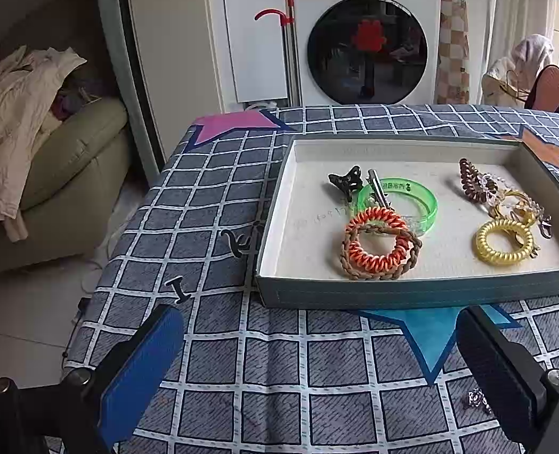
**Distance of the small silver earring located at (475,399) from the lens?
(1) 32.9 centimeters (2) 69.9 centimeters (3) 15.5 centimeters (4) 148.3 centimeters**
3

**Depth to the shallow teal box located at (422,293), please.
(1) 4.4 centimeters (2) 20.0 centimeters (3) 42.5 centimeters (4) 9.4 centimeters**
2

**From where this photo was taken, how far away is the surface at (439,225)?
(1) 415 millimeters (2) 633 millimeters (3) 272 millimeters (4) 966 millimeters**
3

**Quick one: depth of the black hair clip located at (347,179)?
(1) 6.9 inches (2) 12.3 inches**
2

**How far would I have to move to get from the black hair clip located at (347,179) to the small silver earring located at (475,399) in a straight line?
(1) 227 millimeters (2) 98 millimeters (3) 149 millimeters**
1

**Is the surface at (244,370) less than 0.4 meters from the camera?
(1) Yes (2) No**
1

